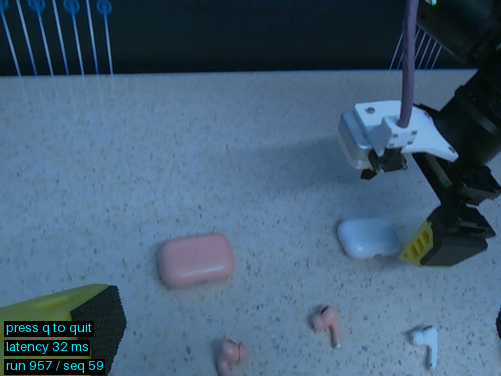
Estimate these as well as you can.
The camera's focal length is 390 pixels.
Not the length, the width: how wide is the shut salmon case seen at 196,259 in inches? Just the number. 1.6
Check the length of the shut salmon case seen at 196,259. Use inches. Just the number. 2.3
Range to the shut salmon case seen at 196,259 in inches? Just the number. 12.5
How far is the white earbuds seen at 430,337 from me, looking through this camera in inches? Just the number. 12.4
